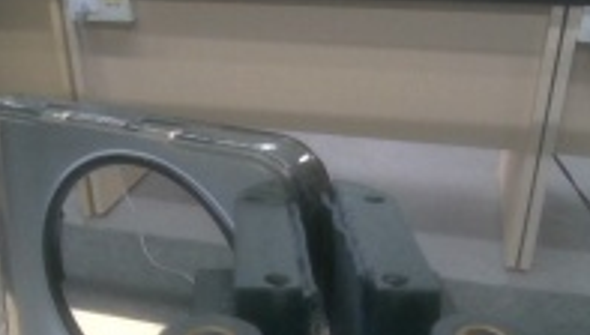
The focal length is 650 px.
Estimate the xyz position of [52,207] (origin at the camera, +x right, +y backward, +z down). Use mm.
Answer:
(-63, -164, 10)

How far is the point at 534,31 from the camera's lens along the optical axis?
4.796 feet

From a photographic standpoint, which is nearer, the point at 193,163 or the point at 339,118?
the point at 193,163

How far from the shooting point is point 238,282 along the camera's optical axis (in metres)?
0.079

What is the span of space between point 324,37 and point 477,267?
71.9 cm

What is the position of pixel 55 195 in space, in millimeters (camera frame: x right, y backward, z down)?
(-61, -162, 7)

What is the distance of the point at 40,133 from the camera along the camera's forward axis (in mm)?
158

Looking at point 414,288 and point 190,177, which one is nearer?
point 414,288

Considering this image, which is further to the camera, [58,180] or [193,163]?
[58,180]

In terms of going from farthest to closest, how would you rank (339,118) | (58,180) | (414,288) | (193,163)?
(339,118), (58,180), (193,163), (414,288)

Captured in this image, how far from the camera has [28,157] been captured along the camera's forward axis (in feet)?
0.527

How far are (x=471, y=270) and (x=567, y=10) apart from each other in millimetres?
680

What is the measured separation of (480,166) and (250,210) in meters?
2.277

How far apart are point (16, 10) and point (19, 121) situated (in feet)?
5.572

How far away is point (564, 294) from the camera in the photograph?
1.618 metres

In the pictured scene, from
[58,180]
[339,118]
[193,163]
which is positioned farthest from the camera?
[339,118]

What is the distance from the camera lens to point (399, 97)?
1.599m

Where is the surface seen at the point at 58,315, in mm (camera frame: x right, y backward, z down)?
(-64, -172, 40)

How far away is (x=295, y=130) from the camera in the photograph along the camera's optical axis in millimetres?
1688

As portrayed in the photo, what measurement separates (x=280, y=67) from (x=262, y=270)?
1.558 meters

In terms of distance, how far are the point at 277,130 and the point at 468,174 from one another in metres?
0.826

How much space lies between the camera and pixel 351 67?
1586 mm

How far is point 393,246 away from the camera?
0.281 ft
